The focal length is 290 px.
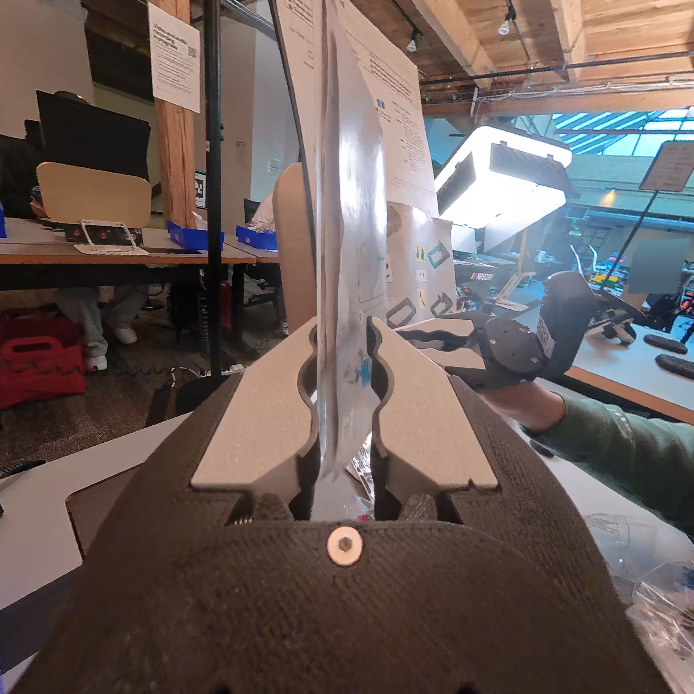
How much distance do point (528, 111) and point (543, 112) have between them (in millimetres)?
209

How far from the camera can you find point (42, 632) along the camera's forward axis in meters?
0.221

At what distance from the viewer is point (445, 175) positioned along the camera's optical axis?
625 mm

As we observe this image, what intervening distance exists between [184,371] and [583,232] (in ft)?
20.550

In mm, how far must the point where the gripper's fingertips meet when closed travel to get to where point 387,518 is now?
268

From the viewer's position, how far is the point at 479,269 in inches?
29.56

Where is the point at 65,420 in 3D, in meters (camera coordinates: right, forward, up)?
(-1.249, 1.292, -0.326)

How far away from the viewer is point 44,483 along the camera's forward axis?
0.319m

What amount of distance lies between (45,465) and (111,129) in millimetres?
1206

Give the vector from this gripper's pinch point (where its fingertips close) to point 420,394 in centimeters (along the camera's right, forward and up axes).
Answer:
(2.2, -6.5, -2.9)

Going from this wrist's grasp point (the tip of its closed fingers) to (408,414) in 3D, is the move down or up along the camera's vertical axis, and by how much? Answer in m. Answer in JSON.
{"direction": "down", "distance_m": 0.033}

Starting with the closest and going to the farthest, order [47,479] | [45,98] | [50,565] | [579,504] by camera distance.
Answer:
[50,565] → [47,479] → [579,504] → [45,98]

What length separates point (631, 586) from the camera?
0.332 metres

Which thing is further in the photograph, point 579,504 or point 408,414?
point 579,504

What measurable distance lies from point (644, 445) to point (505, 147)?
20.10 inches

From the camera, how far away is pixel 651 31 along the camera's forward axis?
3210 mm

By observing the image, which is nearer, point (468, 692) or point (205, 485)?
point (468, 692)

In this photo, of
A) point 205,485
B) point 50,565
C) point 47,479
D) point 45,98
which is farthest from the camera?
point 45,98

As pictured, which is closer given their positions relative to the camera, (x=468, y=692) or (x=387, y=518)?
(x=468, y=692)

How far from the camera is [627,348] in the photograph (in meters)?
1.049

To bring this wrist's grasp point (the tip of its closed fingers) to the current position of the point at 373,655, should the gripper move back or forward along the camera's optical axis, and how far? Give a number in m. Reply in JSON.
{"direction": "back", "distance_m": 0.113}

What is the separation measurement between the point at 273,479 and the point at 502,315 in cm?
129.0

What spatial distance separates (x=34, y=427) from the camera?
123.5 cm

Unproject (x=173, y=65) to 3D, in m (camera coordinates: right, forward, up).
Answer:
(-1.099, 1.847, 1.783)

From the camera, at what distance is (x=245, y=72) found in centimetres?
395.4

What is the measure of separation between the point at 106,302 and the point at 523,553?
233.1cm

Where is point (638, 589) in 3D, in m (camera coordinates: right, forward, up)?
(0.331, 0.330, -0.275)
